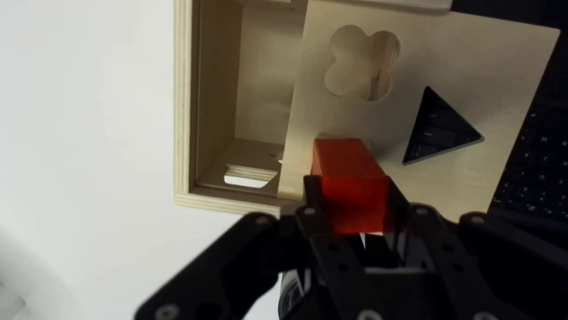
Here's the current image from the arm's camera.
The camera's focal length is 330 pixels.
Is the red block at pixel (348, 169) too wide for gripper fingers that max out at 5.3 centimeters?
no
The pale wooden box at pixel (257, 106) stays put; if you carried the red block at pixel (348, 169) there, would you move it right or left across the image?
left
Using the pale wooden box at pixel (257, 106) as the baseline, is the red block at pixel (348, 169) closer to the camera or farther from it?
closer
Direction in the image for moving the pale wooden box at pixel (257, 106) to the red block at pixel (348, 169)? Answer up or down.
down
